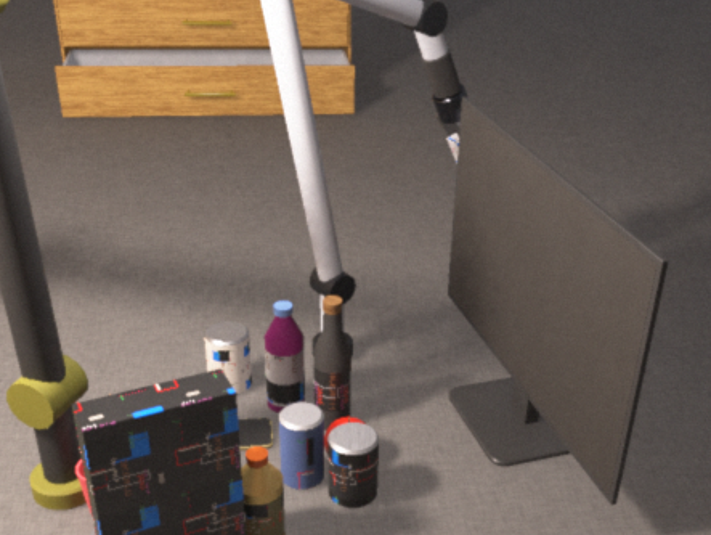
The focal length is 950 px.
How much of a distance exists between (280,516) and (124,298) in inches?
30.68

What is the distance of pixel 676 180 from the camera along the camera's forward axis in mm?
2534

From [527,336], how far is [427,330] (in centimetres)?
37.6

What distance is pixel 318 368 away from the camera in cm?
150.6

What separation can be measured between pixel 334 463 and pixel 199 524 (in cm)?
22.4

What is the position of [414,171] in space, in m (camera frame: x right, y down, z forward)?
(0.159, -0.254, 2.551)

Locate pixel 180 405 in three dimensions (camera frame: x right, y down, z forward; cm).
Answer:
(-20.8, 16.4, 113.2)

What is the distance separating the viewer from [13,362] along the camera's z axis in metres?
1.722

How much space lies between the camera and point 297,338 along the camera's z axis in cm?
154.2

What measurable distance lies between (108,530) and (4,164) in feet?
1.500

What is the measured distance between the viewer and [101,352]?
1.753 m

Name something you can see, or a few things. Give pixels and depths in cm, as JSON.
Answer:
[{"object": "can", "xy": [353, 465], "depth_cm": 134.4}, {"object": "bottle", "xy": [262, 502], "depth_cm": 126.5}]

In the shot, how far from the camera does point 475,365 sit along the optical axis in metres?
1.731

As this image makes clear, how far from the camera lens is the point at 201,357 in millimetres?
1743

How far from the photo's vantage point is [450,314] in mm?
1894
